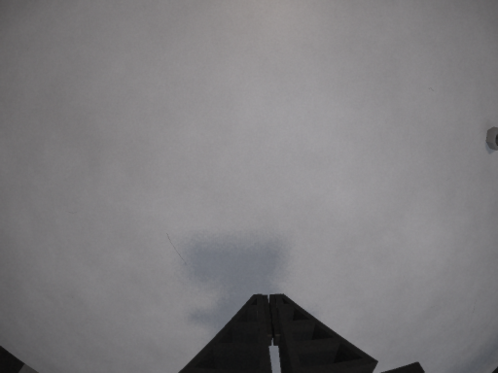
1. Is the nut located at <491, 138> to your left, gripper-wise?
no
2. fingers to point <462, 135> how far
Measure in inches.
6.9 inches
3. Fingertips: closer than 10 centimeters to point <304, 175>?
yes
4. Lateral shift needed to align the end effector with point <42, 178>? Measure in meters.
0.167 meters to the left
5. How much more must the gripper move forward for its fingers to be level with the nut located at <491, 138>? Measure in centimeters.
4.5 centimeters
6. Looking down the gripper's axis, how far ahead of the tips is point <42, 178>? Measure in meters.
0.060 meters
